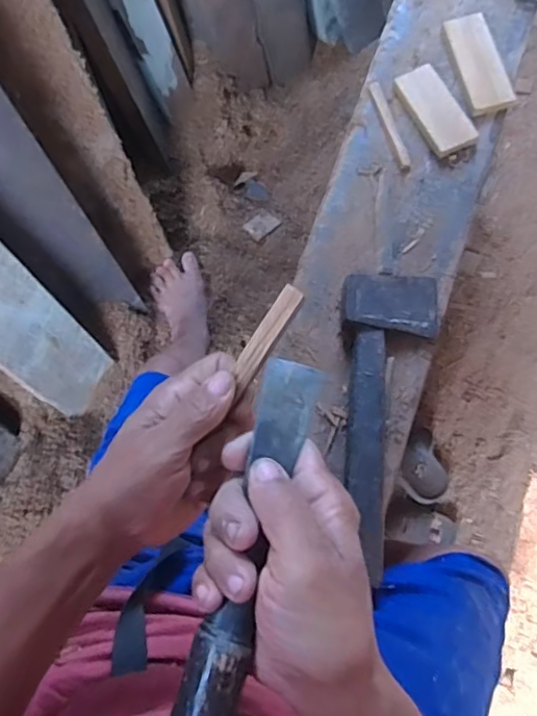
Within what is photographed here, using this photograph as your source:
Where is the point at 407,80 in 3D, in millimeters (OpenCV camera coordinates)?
(177, -356, 756)

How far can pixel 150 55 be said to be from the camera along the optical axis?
105.2cm

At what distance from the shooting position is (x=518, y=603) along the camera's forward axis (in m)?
1.221

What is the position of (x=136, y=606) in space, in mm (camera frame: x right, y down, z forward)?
(-106, 198, 494)

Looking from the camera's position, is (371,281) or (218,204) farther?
(218,204)

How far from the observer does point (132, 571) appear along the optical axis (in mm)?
544

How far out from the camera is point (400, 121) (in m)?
0.753

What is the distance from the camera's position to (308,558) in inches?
11.27

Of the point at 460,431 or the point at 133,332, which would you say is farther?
the point at 460,431

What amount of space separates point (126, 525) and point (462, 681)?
0.413 metres

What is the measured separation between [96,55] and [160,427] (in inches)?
33.60

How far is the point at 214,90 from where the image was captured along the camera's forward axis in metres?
1.194

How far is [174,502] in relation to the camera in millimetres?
353

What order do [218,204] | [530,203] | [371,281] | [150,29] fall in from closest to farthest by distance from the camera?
[371,281]
[150,29]
[218,204]
[530,203]

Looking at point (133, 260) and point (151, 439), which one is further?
point (133, 260)

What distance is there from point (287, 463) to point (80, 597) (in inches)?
6.13

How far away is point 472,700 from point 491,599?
130 mm

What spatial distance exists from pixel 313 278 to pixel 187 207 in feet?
1.938

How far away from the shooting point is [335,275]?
71.6 centimetres

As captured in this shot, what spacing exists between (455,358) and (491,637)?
733 mm

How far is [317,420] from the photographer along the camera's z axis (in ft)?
2.224

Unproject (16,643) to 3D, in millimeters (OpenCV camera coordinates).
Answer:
(-149, 167, 362)

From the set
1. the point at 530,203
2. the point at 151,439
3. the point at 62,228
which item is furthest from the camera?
the point at 530,203
